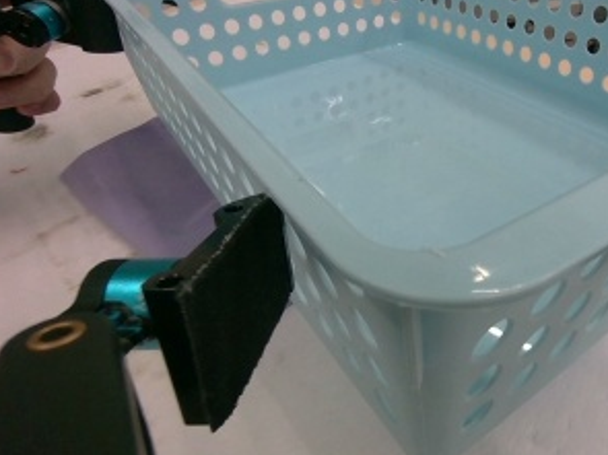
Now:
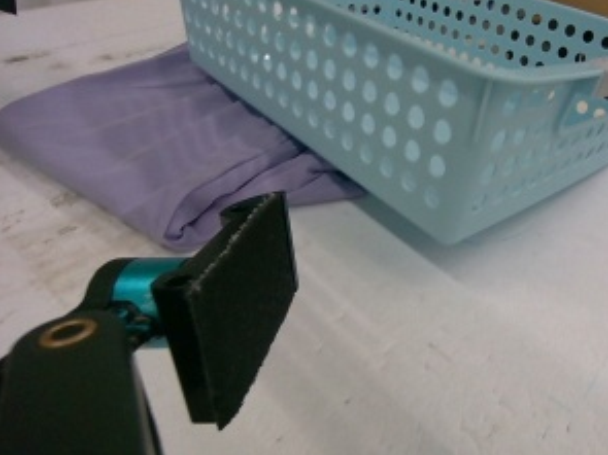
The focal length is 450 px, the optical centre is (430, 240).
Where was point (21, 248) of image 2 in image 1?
hidden
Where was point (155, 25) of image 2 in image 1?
hidden
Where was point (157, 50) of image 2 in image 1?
hidden
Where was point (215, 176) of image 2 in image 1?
hidden
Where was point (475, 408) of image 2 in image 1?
out of view
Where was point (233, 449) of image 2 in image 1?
out of view
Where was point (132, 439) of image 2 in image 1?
on the gripper
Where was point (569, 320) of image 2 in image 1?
out of view
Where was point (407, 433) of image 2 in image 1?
out of view
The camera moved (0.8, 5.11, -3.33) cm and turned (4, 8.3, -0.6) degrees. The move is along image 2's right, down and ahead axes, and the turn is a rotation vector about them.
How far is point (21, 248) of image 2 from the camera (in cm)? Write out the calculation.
Same point in image 1: hidden, so can't triangulate
Depth ~ 23.0 cm
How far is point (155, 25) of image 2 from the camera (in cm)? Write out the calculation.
Same point in image 1: hidden, so can't triangulate
Depth ~ 48.2 cm
